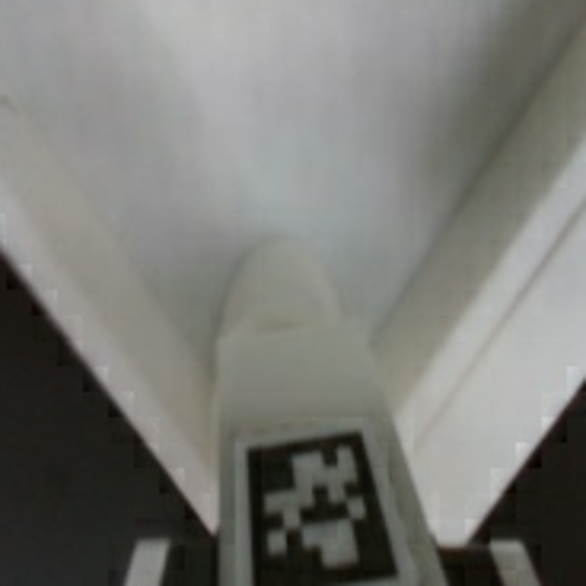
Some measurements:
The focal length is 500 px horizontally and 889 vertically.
Is the gap between the camera and pixel [294, 7] smaller than 0.2 metres?
Yes

i need the depth for pixel [170, 113]
Report lengths in m. Round it.
Estimated at 0.13 metres.

Distance of pixel [294, 7] relative to pixel [170, 113] (m)? Round it.
Approximately 0.03 metres.

So how far away from us is pixel [265, 119] in this picture (m)? Round it.
About 0.13 metres from the camera.

Please estimate how far pixel [450, 437] lies from pixel [33, 571]. Report lengths in m. Round it.
Estimated: 0.12 metres.

In three-dimensional space, how far apart are pixel [355, 157] and pixel [555, 265] (m)? Round it.
Best guess: 0.05 metres.

Given 0.3 metres, is pixel [555, 265] nearer the camera than that?
Yes

